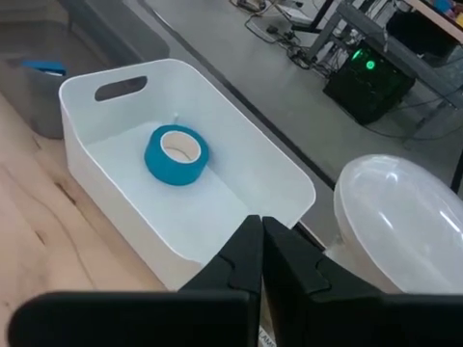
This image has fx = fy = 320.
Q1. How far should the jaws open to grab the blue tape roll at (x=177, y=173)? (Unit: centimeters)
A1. 5.8 cm

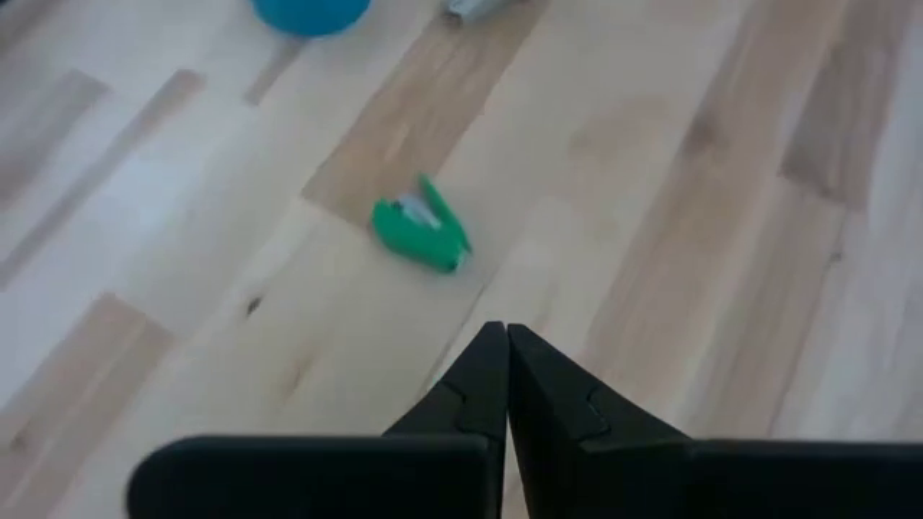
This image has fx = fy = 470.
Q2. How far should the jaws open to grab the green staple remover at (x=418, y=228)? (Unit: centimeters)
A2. 2.7 cm

